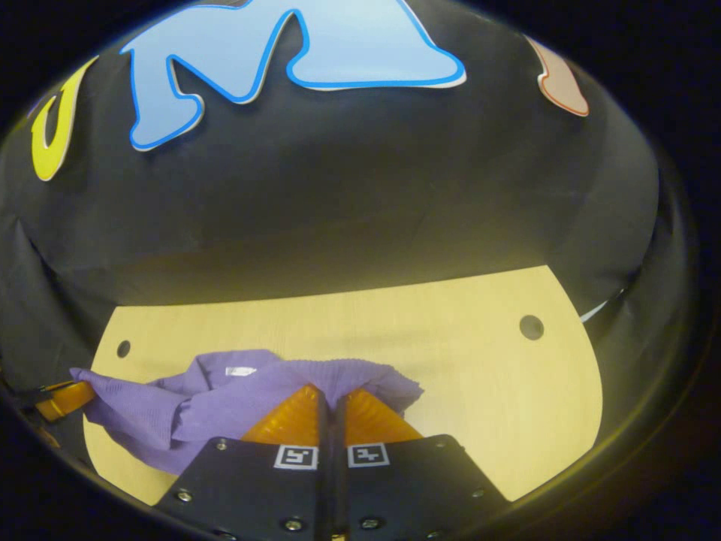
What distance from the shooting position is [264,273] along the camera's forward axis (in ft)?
1.219

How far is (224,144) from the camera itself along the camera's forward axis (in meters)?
0.188

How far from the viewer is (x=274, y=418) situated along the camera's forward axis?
85 millimetres

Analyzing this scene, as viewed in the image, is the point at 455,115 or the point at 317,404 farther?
the point at 455,115

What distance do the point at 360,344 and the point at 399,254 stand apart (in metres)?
0.171

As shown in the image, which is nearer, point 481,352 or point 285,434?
point 285,434

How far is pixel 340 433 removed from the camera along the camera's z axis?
7.8cm

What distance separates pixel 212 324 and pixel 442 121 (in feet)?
1.740

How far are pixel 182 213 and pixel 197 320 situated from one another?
0.945 ft

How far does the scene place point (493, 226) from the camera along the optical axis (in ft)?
1.108

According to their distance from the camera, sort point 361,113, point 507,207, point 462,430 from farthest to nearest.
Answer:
point 507,207, point 462,430, point 361,113

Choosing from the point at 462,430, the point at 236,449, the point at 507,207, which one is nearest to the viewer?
the point at 236,449

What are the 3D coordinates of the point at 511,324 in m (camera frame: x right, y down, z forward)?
(0.274, 0.106, 0.363)

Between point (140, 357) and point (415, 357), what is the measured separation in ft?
1.916

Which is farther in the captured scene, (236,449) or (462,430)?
(462,430)

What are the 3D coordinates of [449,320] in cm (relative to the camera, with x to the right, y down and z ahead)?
(15.5, 9.5, 38.7)

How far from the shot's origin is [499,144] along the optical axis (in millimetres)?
219

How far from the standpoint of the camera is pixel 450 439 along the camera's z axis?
0.064 metres

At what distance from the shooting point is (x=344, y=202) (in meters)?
0.275

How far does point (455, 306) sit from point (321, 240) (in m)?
0.265

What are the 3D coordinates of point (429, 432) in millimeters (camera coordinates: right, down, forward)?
(105, 248, 253)

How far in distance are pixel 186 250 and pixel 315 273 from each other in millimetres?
216

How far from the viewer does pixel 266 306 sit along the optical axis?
0.433 meters
